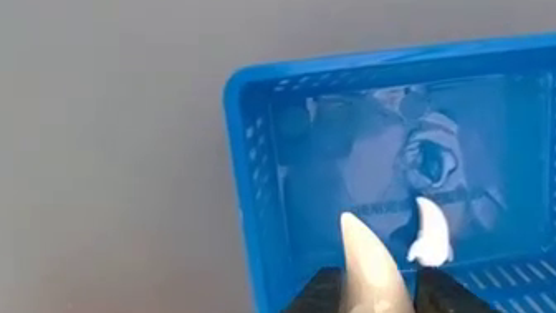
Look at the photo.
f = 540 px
| depth of the blue tray at (454, 161) | 9.0 in |
| measured depth of the spot at pixel (113, 40) | 8.3 in |
| closest between the spot at pixel (215, 300) and the spot at pixel (244, 108) | the spot at pixel (244, 108) |
| depth to the spot at pixel (300, 4) | 8.4 in |
